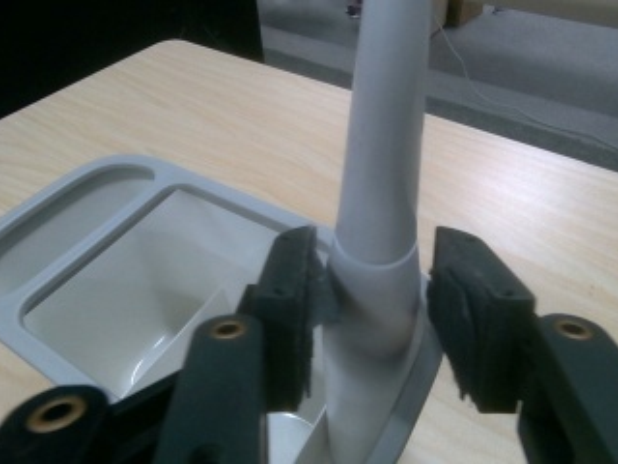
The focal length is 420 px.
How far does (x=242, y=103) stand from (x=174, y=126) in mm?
67

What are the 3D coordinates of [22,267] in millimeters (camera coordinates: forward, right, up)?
(149, -98, -12)

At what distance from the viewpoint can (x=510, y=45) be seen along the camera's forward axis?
1696 millimetres

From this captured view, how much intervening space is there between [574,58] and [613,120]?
1.402 feet

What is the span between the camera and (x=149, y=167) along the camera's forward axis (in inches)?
6.52

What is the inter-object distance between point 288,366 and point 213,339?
1.4 centimetres

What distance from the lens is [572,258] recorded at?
257mm

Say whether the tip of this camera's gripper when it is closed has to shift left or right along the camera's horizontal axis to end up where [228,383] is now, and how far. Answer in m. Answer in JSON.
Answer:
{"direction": "left", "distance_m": 0.027}

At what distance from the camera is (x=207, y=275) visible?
209 millimetres

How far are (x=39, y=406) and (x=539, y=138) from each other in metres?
1.49

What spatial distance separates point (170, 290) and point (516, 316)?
18.2cm

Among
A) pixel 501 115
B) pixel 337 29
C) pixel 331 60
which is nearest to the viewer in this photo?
pixel 501 115

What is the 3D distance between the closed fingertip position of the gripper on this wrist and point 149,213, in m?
0.09

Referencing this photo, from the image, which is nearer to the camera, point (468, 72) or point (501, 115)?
point (501, 115)

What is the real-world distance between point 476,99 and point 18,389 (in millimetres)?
1532

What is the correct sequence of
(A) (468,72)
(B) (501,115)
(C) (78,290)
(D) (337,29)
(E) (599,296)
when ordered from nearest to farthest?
(C) (78,290) → (E) (599,296) → (B) (501,115) → (A) (468,72) → (D) (337,29)

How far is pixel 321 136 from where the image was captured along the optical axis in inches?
14.20

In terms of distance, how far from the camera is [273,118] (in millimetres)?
384

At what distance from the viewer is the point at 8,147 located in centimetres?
38.2

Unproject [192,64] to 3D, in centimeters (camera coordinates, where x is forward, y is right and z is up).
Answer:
(46.2, -12.6, 18.1)

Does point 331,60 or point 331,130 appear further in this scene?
point 331,60

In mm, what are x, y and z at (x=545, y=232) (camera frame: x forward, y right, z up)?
(272, 160, -1)

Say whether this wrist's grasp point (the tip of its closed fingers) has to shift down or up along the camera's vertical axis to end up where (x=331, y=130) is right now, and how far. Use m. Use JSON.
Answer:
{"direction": "up", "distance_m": 0.097}

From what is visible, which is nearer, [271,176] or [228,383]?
[228,383]

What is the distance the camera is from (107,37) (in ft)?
3.24

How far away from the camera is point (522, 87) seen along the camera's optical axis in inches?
58.38

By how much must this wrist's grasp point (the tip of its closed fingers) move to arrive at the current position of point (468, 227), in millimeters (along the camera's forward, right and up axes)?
(170, 94, 12)
